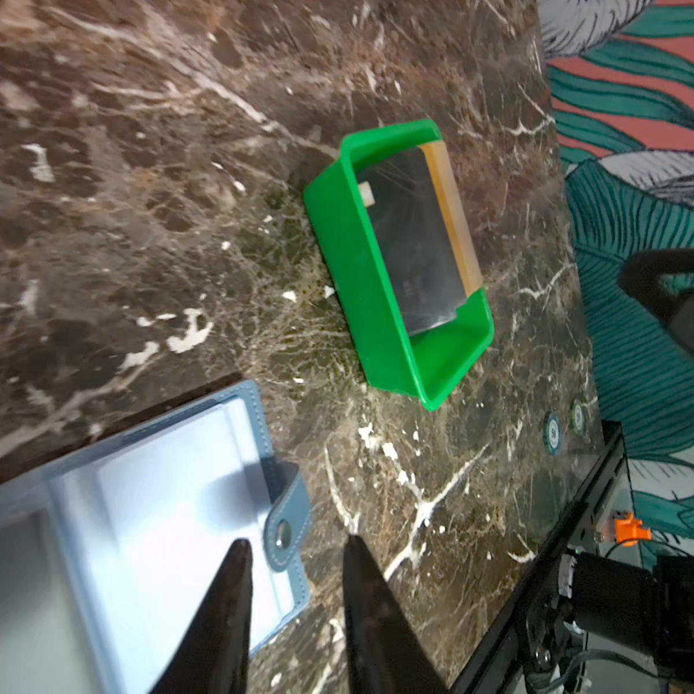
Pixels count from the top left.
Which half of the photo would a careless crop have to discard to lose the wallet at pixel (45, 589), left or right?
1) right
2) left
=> 2
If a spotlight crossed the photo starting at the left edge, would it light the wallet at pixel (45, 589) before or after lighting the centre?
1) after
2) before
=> 2
